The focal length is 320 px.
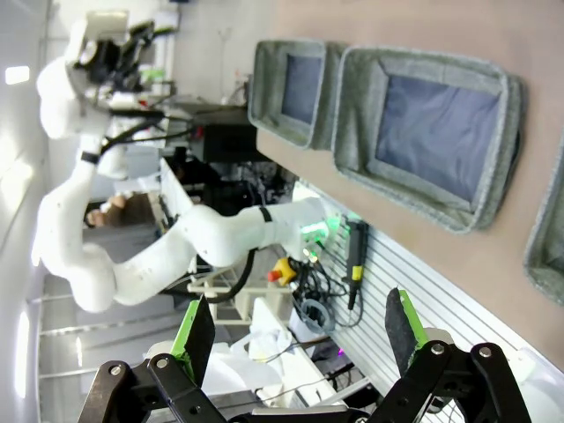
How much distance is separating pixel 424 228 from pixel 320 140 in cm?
26.3

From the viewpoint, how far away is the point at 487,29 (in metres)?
0.33

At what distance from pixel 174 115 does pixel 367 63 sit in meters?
1.75

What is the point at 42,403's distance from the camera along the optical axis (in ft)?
6.42

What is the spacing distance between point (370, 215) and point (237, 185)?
247.4 centimetres

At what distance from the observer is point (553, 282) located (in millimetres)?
263

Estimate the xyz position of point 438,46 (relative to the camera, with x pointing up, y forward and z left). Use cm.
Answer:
(26.8, 41.1, -24.7)

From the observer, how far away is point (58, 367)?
2.34 m

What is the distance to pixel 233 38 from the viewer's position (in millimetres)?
3092

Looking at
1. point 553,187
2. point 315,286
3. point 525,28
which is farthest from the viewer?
point 315,286

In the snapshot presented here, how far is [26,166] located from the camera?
3461mm

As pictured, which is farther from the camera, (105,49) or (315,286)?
(315,286)

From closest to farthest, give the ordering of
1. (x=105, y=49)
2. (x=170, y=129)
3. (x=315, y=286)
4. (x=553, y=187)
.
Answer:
(x=553, y=187) → (x=105, y=49) → (x=315, y=286) → (x=170, y=129)

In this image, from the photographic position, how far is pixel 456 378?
0.09m

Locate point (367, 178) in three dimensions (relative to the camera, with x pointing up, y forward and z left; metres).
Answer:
(0.067, 0.523, -0.145)

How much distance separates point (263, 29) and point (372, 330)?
263.0 centimetres

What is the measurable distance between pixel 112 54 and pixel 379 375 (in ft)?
3.29

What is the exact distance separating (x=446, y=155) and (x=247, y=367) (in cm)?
86.4

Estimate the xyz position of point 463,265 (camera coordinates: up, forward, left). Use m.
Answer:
(-0.072, 0.438, -0.282)

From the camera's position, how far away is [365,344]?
0.87m

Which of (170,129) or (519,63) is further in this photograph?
(170,129)

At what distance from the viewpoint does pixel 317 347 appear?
1.53m

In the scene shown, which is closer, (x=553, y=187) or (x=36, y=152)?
(x=553, y=187)
